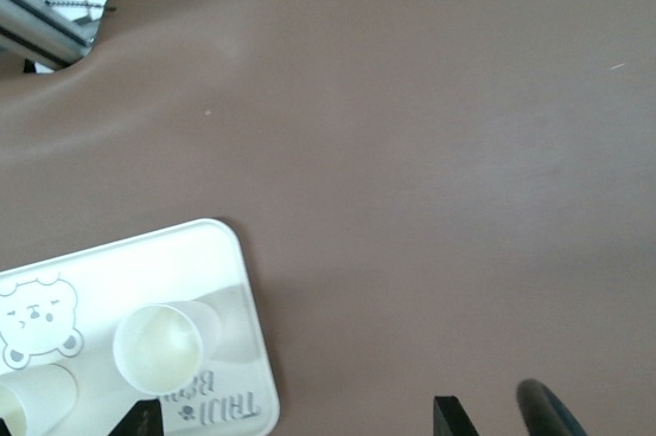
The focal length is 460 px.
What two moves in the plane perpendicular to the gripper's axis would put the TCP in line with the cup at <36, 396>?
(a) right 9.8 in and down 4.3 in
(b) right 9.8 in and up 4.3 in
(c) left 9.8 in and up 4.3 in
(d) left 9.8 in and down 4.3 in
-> d
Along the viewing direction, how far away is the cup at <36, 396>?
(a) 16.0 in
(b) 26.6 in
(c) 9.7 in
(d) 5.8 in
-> a
